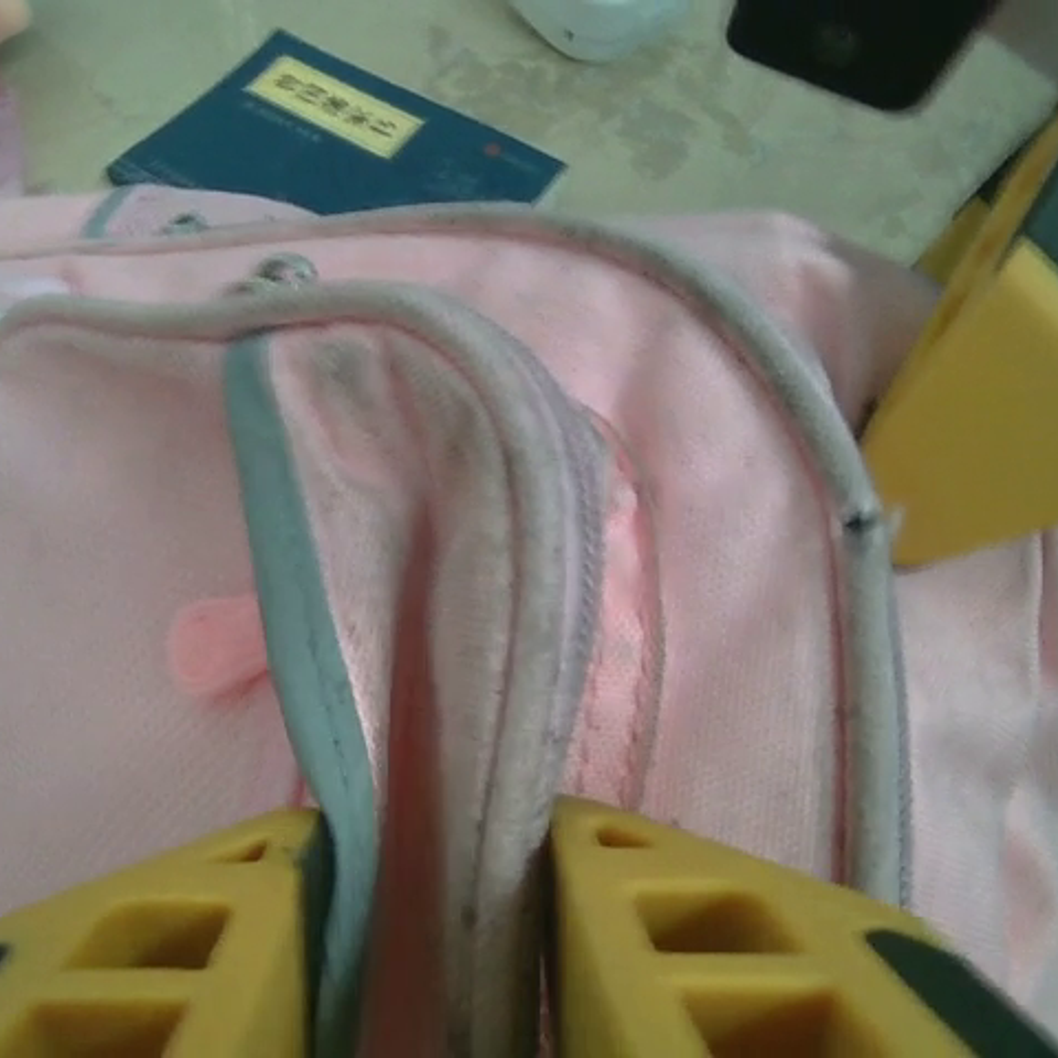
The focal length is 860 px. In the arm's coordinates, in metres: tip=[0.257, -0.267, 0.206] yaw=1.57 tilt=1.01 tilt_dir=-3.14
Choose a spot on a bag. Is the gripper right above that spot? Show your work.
Bag: at (276, 571)
Spot straight below the gripper: (423, 837)
Gap right in the image ≈ -0.015 m
Gap up in the image ≈ 0.023 m
Image right, in the arm's axes = (cos(yaw), sin(yaw)) = (cos(1.57), sin(1.57)) = (0.001, 1.000)
Image up, in the arm's axes = (-sin(yaw), cos(yaw)) = (-1.000, 0.001)
Move = gap right × image right + gap up × image up = -0.015 × (0.001, 1.000) + 0.023 × (-1.000, 0.001) = (-0.023, -0.015) m
Target = tip + move = (0.257, -0.267) + (-0.023, -0.015) = (0.234, -0.282) m
Distance to move = √((-0.023)² + (-0.015)²) = 0.027 m
Lined up (within 0.02 m)? 0.027 ≥ 0.02, so no
